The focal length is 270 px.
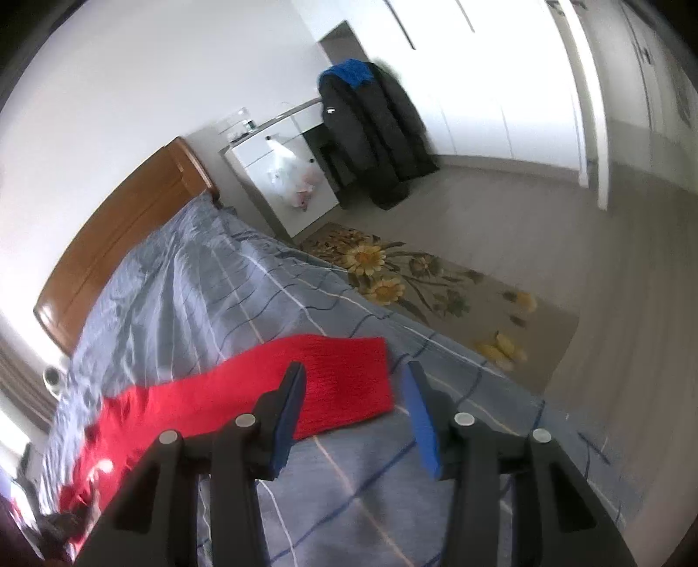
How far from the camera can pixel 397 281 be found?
3.288 feet

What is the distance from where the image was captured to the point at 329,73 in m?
1.150

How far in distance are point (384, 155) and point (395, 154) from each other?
0.300 feet

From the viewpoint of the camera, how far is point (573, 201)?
0.875 m

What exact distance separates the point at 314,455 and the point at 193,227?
4.227 ft

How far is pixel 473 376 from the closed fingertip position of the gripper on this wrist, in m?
0.074

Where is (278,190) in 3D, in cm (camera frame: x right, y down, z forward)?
(-42.1, -62.9, 140.4)

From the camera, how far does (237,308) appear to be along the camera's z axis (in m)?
0.284

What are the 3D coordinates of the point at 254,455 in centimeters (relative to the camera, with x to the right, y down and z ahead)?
(-2.8, 4.4, 6.3)

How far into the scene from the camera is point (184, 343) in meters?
0.325

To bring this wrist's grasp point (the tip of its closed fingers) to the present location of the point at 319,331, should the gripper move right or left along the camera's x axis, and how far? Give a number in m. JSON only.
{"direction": "left", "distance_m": 0.027}

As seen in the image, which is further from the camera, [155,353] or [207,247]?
[207,247]

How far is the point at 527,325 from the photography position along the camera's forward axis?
2.118 feet

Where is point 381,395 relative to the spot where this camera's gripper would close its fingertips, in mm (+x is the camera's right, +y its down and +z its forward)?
(16, 18, 17)

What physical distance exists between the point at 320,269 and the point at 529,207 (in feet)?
3.752

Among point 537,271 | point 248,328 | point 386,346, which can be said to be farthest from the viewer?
point 537,271

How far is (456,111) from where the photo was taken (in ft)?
3.980

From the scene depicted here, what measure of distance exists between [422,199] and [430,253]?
529 mm

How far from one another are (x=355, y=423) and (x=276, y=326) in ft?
0.410

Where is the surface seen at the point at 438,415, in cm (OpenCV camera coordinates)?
(2.8, 3.8, 7.9)

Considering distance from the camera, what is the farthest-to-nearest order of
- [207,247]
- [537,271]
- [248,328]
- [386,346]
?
1. [537,271]
2. [207,247]
3. [248,328]
4. [386,346]

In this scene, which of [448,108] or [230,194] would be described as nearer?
[448,108]

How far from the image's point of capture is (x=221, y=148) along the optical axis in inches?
58.26

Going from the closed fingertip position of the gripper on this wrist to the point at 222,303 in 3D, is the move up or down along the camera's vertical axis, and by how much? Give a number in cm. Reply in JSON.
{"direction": "up", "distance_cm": 3.3}

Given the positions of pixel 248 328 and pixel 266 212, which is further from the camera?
pixel 266 212

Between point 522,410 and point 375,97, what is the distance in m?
1.684

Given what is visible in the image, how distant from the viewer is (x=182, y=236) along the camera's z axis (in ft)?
3.644
